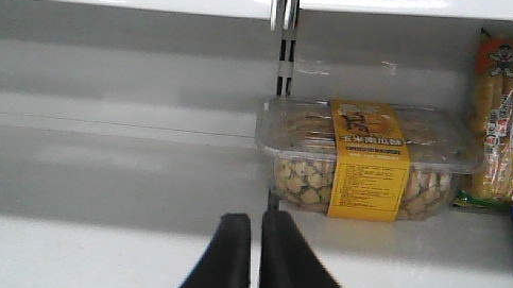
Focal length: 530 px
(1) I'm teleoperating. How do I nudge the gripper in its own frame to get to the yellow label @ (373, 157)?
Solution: 12.5cm to the right; 15.3cm down; 37.5cm forward
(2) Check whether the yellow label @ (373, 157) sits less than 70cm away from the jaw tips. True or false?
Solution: True
